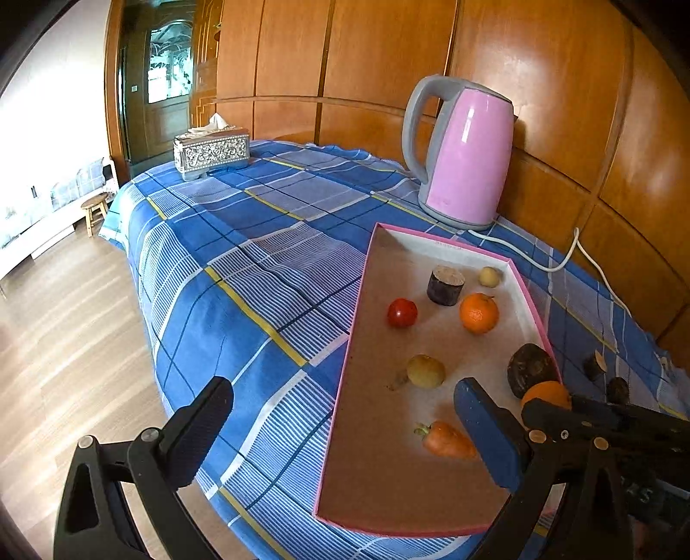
Scanning this photo from bottom to top, which of the carrot or the red tomato at (403, 309) do you reach last?
(a) the carrot
(b) the red tomato
b
Cropping in from just one edge, from which edge, bottom or top, would the carrot survive longer than the red tomato at (403, 309)?
(a) bottom
(b) top
b
